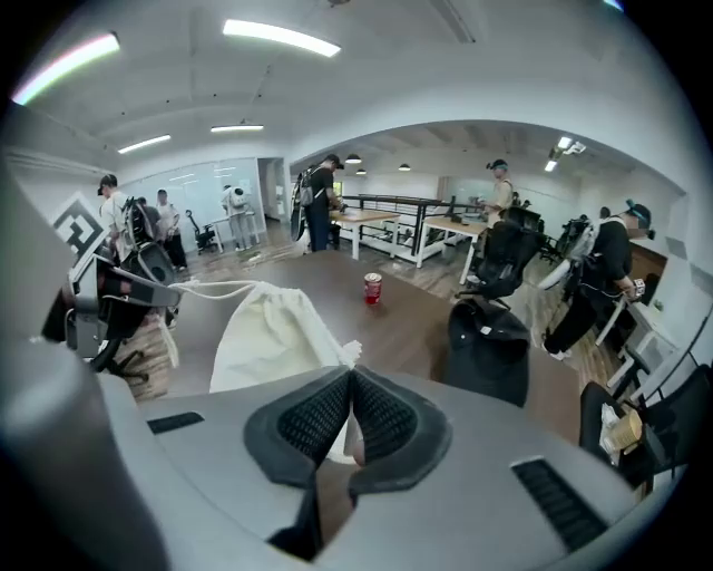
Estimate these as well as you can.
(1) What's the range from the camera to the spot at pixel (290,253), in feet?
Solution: 9.9
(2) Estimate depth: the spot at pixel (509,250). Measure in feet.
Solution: 3.7
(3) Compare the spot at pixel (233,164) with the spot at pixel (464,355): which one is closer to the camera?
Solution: spot at pixel (464,355)
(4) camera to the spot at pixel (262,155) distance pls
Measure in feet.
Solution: 12.5
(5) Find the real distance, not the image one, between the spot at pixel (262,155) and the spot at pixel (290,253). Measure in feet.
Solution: 11.6
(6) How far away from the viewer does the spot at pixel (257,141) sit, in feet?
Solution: 11.4
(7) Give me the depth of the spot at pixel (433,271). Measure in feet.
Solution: 7.9
